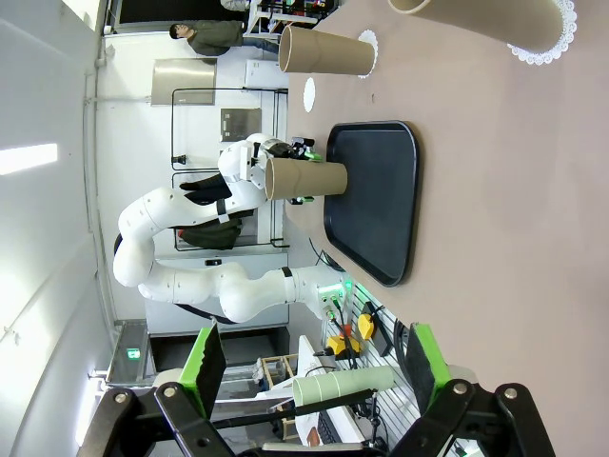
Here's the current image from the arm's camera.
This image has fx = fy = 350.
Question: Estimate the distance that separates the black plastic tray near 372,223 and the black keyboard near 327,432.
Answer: Around 88.7 centimeters

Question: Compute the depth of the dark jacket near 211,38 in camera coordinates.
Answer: Around 314.4 centimeters

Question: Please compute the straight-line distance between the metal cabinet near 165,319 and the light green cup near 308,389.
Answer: Around 399.9 centimeters

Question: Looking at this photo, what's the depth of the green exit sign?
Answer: Around 407.1 centimeters

